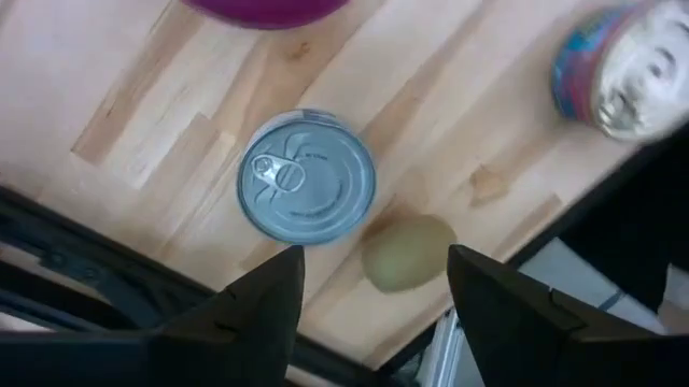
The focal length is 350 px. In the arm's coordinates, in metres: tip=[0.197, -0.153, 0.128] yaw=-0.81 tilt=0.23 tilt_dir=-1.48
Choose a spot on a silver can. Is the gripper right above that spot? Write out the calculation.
Silver can: at (307, 176)
Where the gripper would land: (331, 142)
Offset right in the image ≈ -0.015 m
Offset up in the image ≈ -0.022 m
Image right, in the arm's axes = (cos(yaw), sin(yaw)) = (cos(-0.81), sin(-0.81)) = (0.689, -0.724)
Image up, in the arm's axes = (-sin(yaw), cos(yaw)) = (0.724, 0.689)
Move = offset right × image right + offset up × image up = -0.015 × (0.689, -0.724) + (-0.022) × (0.724, 0.689) = (-0.026, -0.004) m
New position = tip + move = (0.197, -0.153) + (-0.026, -0.004) = (0.171, -0.157) m
Distance to move = √((-0.026)² + (-0.004)²) = 0.026 m
Lined up (within 0.02 m)? 0.026 ≥ 0.02, so no
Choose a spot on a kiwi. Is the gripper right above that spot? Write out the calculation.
Kiwi: at (407, 252)
Where the gripper would land: (331, 142)
Offset right in the image ≈ 0.051 m
Offset up in the image ≈ -0.082 m
Image right, in the arm's axes = (cos(yaw), sin(yaw)) = (cos(-0.81), sin(-0.81)) = (0.689, -0.724)
Image up, in the arm's axes = (-sin(yaw), cos(yaw)) = (0.724, 0.689)
Move = offset right × image right + offset up × image up = 0.051 × (0.689, -0.724) + (-0.082) × (0.724, 0.689) = (-0.024, -0.093) m
New position = tip + move = (0.197, -0.153) + (-0.024, -0.093) = (0.173, -0.246) m
Distance to move = √((-0.024)² + (-0.093)²) = 0.096 m
Lined up (within 0.02 m)? 0.096 ≥ 0.02, so no
